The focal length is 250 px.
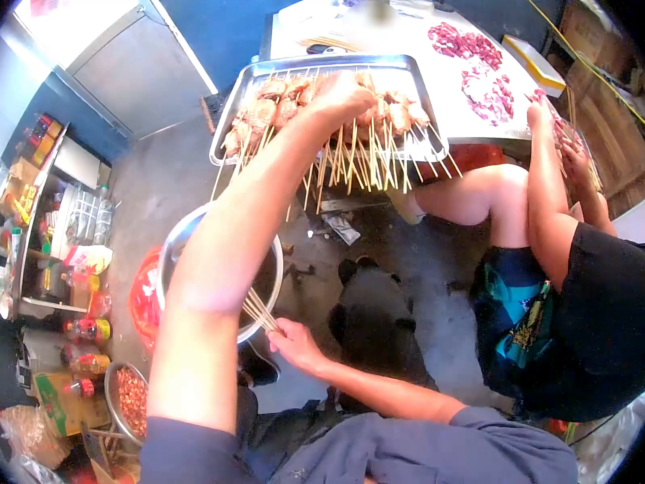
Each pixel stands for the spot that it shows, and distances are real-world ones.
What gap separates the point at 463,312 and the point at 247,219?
809 mm

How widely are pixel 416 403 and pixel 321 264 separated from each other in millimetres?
617

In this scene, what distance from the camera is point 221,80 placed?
1.092 meters

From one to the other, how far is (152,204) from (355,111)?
119.8cm

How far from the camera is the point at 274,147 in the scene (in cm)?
20.9

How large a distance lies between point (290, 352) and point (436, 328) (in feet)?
2.060

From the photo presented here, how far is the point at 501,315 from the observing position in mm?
387

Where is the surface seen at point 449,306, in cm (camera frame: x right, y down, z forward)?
(44.6, 22.1, 76.0)

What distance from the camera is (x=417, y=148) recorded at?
371 millimetres

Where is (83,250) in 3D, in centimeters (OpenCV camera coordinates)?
(-122.8, 3.4, 82.4)

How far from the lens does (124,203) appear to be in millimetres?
1100

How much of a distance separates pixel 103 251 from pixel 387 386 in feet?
4.707

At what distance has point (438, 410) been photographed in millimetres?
288

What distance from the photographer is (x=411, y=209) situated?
2.384 feet

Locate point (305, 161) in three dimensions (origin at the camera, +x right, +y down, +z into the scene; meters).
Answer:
(-0.016, -0.079, 0.233)

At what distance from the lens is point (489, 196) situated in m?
0.379

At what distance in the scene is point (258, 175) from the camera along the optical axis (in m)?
0.195
